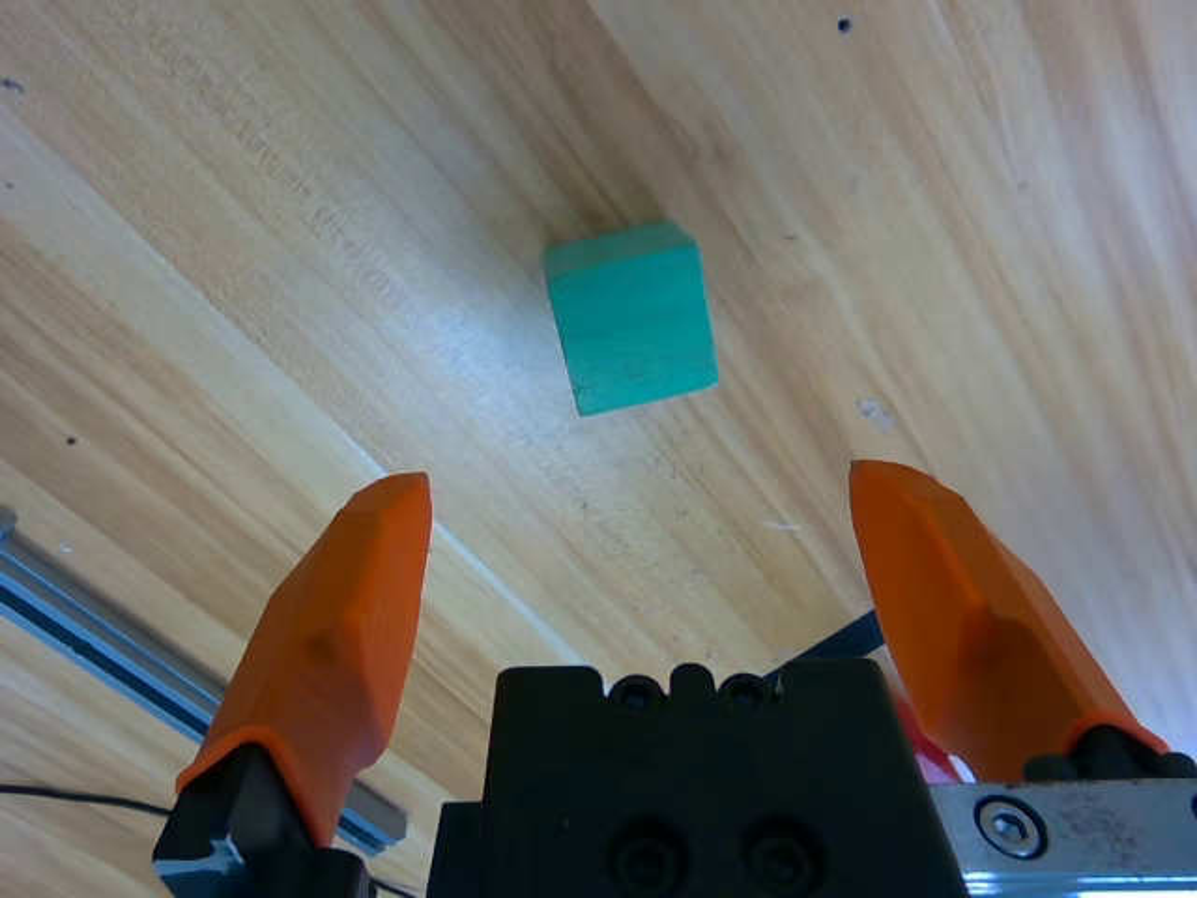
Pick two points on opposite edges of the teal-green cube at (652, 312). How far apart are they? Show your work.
Real span ≈ 4.0 cm
Opposite edges: (557, 334), (705, 300)
Apparent span = √((705 − 557)² + (334 − 300)²) = 152 px
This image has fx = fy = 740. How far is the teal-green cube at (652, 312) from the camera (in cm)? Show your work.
Depth = focal length × real span / apparent span = 740 × 4.0 / 152 = 19.5 cm
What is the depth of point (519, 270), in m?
0.23
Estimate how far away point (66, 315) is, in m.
0.22
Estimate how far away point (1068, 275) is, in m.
0.24
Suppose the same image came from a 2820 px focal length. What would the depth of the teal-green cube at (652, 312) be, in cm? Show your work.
Depth = focal length × real span / apparent span = 2820 × 4.0 / 152 = 74.2 cm
